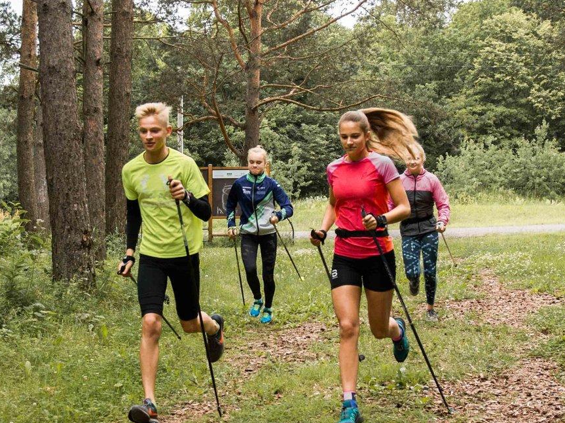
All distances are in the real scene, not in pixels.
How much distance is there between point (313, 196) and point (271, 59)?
2639cm

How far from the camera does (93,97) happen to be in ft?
42.3

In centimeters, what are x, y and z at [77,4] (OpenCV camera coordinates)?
(-510, -517, 2115)

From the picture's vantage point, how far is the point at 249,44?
21.9 metres

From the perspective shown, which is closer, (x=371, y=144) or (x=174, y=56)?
(x=371, y=144)

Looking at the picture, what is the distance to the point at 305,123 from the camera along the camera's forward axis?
48.1 metres

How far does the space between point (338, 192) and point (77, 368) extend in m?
2.95

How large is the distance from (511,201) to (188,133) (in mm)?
17028

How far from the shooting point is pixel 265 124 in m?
45.6

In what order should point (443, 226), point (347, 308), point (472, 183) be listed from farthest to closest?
point (472, 183) → point (443, 226) → point (347, 308)

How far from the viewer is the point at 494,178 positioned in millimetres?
44257

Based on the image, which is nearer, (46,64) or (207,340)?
(207,340)

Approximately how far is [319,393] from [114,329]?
294 centimetres

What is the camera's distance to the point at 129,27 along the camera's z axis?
16.4 metres

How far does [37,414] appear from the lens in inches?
246

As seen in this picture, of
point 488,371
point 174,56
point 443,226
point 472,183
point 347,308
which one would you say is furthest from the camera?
point 472,183

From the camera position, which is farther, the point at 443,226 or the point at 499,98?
the point at 499,98

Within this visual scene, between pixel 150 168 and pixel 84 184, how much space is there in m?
4.26

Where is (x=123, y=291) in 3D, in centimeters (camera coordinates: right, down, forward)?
(-202, 102, 1082)

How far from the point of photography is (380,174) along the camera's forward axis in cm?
619

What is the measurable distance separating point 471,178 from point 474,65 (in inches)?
403

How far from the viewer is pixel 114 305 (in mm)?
10273

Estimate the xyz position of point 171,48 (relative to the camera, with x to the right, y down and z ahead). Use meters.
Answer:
(-3.18, -4.67, 24.33)
